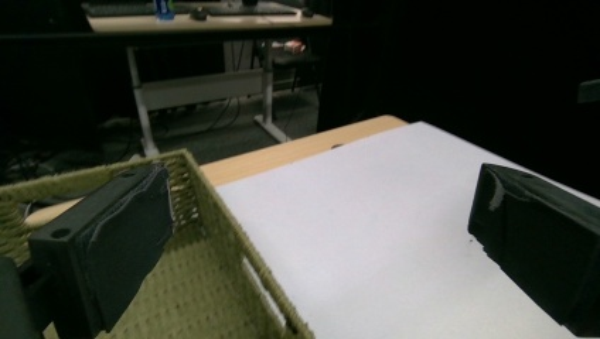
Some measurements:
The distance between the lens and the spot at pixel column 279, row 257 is 0.38 meters.
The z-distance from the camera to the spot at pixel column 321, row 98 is 1.67 meters.
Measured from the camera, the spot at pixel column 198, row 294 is 0.33 meters away.
